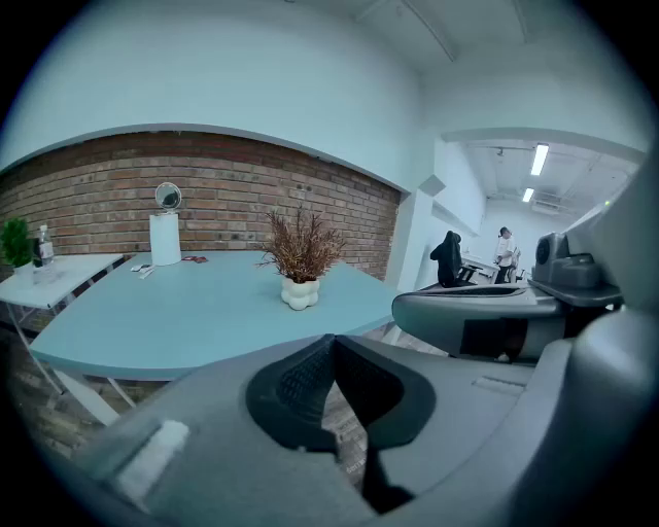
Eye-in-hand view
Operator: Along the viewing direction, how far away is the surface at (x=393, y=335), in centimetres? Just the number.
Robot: 58.7
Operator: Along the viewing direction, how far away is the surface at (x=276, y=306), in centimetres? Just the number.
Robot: 39.4
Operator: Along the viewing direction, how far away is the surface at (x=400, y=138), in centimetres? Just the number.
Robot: 111.1
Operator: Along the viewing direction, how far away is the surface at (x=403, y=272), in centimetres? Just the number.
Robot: 153.2
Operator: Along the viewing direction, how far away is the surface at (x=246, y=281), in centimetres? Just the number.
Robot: 49.9
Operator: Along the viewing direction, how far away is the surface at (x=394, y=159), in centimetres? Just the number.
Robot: 114.1
